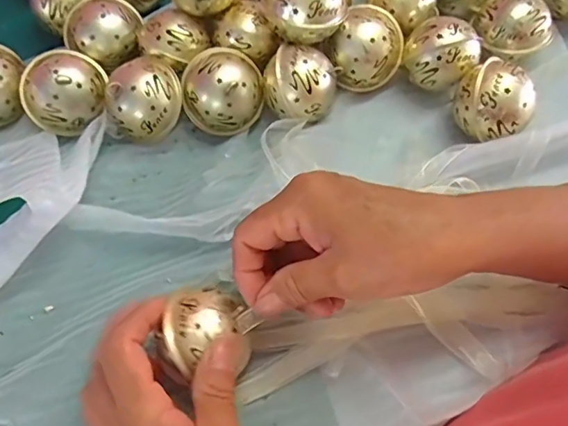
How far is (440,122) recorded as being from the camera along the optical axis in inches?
15.40

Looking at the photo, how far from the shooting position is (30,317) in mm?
329

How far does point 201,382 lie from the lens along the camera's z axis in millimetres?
254

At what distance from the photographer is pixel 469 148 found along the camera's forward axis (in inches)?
13.67

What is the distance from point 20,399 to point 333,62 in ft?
0.999

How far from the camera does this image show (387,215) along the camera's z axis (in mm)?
238

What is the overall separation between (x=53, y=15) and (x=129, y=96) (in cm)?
11.7

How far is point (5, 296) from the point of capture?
32.9cm

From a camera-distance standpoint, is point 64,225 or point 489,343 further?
point 64,225

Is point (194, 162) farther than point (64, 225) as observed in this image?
Yes

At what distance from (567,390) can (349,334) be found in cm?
11.9

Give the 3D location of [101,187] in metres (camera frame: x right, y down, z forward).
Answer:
(-0.133, -0.018, 0.376)

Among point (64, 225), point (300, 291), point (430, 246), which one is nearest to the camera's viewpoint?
point (430, 246)

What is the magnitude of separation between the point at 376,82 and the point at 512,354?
0.699 ft

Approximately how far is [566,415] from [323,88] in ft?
0.805

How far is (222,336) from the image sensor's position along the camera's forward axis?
0.887ft

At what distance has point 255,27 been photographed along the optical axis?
0.379 metres

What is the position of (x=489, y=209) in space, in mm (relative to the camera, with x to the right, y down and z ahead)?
(96, -1, 242)

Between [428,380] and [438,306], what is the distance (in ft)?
0.145

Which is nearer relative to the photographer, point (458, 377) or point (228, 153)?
point (458, 377)

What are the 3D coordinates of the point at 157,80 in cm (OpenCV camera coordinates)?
(-8.8, -9.2, 35.8)

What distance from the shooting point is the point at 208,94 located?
1.203 feet

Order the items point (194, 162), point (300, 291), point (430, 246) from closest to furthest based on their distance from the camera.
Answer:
point (430, 246) → point (300, 291) → point (194, 162)
